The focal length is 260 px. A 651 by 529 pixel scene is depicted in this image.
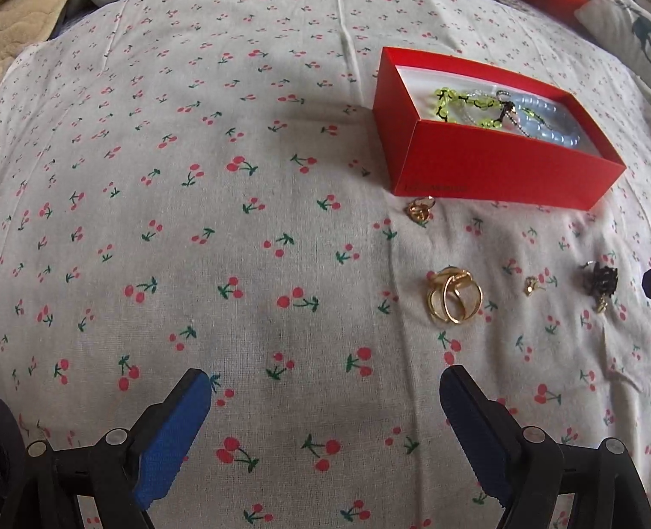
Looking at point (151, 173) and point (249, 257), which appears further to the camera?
point (151, 173)

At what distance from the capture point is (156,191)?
6.65 inches

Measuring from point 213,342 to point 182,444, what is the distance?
0.059 metres

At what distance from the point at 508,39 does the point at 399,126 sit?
14.14 inches

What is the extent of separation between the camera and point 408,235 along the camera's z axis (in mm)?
170

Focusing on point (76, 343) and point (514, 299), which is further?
point (514, 299)

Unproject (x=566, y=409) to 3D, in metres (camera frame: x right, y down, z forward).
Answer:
(0.132, 0.078, 0.122)

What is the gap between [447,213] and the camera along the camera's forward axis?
182 mm

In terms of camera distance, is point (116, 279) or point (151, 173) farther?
point (151, 173)

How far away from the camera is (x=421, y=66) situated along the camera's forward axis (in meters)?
0.190

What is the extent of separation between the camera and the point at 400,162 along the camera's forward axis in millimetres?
167

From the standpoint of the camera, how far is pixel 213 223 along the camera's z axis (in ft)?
0.530

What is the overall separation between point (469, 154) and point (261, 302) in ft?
0.443

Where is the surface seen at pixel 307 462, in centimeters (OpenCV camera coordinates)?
(-0.8, 8.2, 11.3)

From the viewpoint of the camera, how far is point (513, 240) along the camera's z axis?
0.570 ft

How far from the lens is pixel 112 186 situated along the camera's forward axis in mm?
171

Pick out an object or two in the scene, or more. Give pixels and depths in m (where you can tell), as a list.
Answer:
- gold rings (453,299)
- small gold charm (420,209): 0.180 m
- tiny gold stud (530,286): 0.161 m

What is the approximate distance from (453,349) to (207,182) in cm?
16.2
